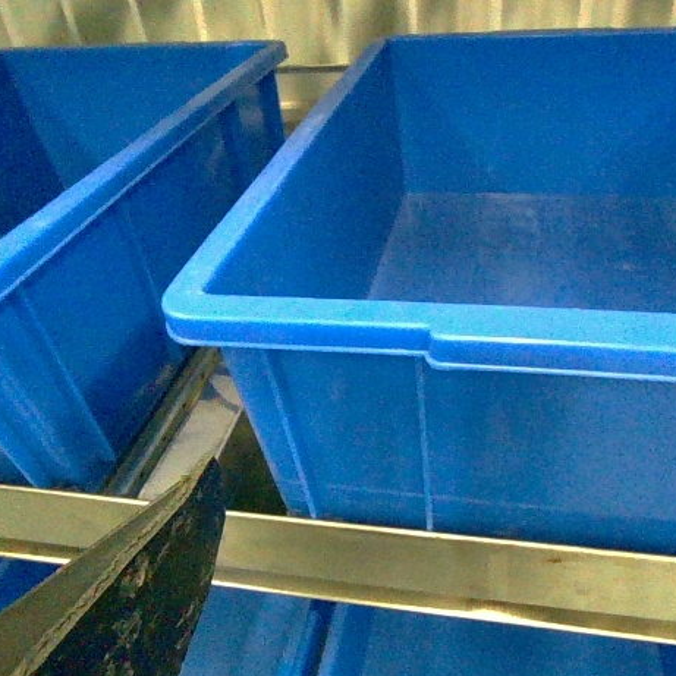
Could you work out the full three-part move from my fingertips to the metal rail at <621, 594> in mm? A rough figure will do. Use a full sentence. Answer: The TCP reaches the metal rail at <621, 594> after a tool-frame translation of 100 mm right, 188 mm down and 125 mm forward.
